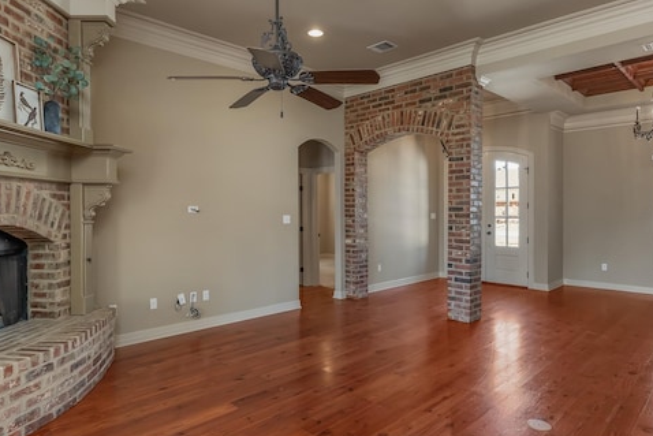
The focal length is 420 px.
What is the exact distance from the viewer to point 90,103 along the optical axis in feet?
11.4

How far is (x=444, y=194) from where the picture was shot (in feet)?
26.4

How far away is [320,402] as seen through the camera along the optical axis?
111 inches

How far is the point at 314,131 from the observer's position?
18.6 ft

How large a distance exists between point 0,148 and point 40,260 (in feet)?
3.10

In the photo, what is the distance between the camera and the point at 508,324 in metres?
4.71

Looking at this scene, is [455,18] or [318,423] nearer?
[318,423]

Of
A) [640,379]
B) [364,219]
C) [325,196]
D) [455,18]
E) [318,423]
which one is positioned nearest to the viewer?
[318,423]

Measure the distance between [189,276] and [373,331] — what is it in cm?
205

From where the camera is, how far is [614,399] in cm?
282

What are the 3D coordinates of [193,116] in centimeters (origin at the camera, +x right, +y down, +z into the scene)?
(-141, -107, 442)

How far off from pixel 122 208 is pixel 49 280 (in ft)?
3.21

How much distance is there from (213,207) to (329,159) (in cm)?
287

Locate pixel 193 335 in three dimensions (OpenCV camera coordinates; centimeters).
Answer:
(-136, 120, 427)

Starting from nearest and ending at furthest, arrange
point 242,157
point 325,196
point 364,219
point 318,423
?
point 318,423
point 242,157
point 364,219
point 325,196

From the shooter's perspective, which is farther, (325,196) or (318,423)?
(325,196)

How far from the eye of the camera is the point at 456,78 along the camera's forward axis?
15.8ft

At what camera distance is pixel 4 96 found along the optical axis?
2655 millimetres

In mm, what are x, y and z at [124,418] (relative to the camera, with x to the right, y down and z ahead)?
(-1256, 1253, 2607)

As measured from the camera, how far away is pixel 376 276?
6654mm

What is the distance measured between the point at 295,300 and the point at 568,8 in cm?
432

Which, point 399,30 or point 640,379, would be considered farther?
point 399,30

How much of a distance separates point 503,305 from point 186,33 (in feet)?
16.8
